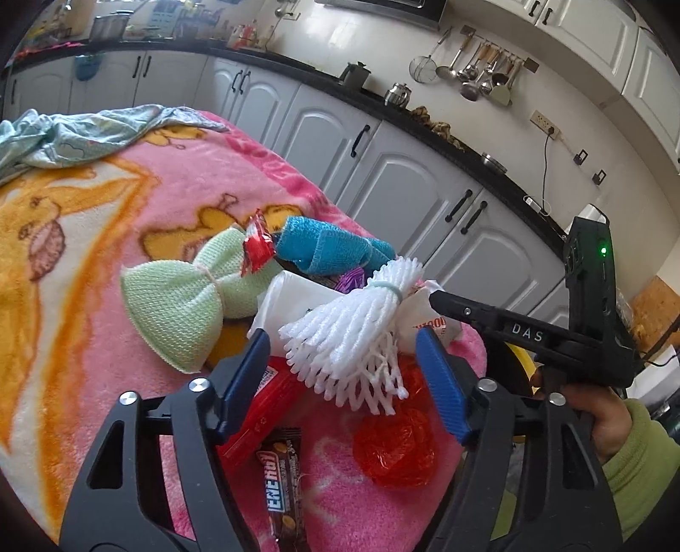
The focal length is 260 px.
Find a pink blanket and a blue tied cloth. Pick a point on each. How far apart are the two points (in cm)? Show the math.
Pink blanket: pixel (154, 200), depth: about 23.1 cm
Blue tied cloth: pixel (319, 248), depth: about 21.1 cm
Gap across the image: about 20.0 cm
Depth gap = 23.1 - 21.1 = 2.0 cm
Total distance = sqrt(gap across the image^2 + depth gap^2) = sqrt(20.0^2 + 2.0^2) = 20.1 cm
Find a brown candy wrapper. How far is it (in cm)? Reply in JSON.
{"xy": [279, 453], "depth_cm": 12.3}
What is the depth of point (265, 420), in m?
0.123
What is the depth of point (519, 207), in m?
0.614
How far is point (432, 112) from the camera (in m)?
1.106
